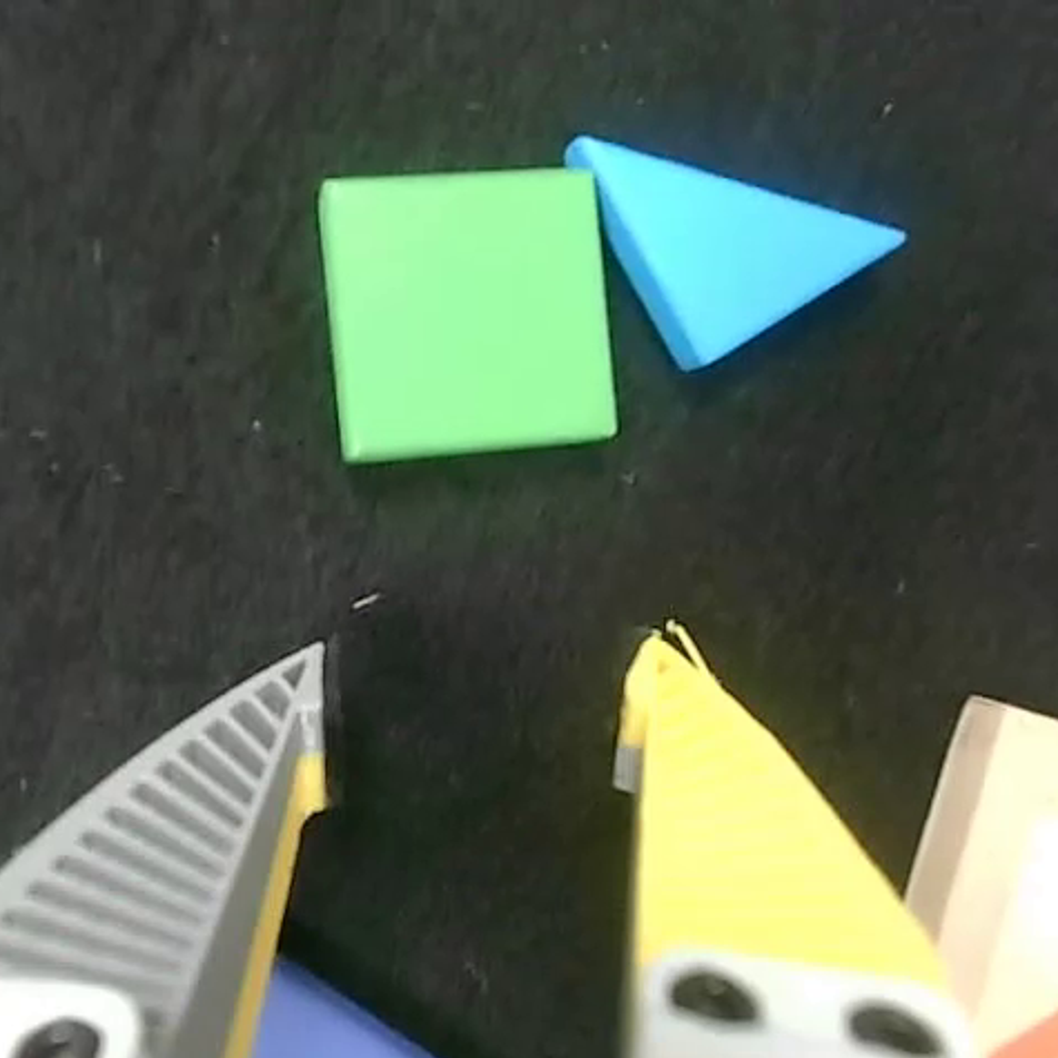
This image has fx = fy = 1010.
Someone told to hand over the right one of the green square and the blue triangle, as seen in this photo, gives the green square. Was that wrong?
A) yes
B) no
A
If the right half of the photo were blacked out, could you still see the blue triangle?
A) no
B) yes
A
